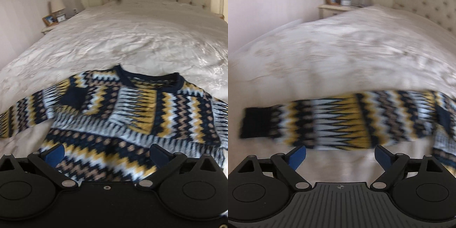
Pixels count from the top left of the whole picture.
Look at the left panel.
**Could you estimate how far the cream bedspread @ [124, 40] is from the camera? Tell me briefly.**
I'd estimate 49.9 cm.

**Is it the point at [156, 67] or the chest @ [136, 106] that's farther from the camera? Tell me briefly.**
The more distant is the point at [156, 67].

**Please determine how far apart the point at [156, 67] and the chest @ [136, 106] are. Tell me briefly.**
About 17.3 cm.

